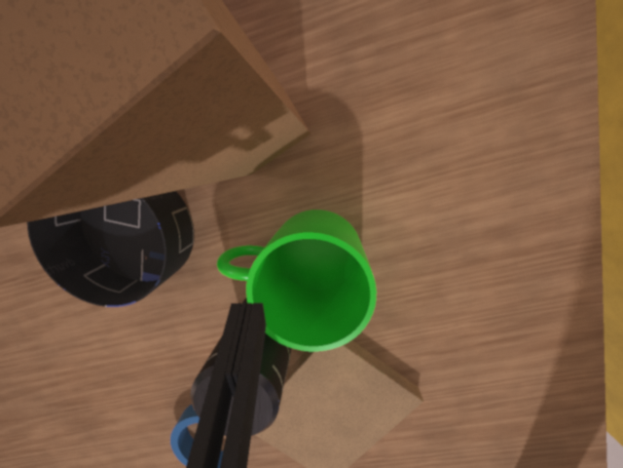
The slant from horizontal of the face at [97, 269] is 88 degrees.
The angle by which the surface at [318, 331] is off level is 90 degrees.
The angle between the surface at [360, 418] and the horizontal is 0 degrees.
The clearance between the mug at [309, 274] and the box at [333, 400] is 3.8 centimetres.
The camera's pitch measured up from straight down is 16 degrees.
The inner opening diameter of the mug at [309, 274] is 8.6 centimetres.
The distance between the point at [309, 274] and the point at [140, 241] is 18.4 centimetres.
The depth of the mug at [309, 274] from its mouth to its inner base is 9.2 centimetres.
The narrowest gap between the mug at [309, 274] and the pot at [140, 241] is 4.7 centimetres.
